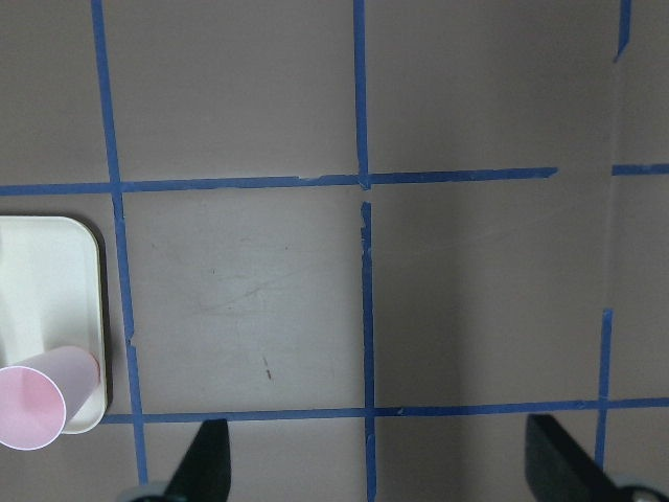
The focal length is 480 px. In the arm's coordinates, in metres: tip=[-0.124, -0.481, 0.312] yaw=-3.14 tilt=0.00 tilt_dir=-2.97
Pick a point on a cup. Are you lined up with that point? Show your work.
Cup: pixel (31, 389)
Spot straight below the gripper: (351, 273)
Gap right in the picture: about -0.310 m
Gap up in the picture: about -0.101 m
Picture right, in the arm's axes = (cos(yaw), sin(yaw)) = (cos(-3.14), sin(-3.14)) = (-1.000, -0.002)
Picture up, in the arm's axes = (-sin(yaw), cos(yaw)) = (0.002, -1.000)
Move = gap right * picture right + gap up * picture up = -0.310 * (-1.000, -0.002) + (-0.101) * (0.002, -1.000) = (0.310, 0.102) m
Target = tip + move = (-0.124, -0.481) + (0.310, 0.102) = (0.186, -0.379) m
Length of the move = sqrt(0.310^2 + 0.102^2) = 0.326 m
Lined up (within 0.02 m)? 0.326 >= 0.02, so no
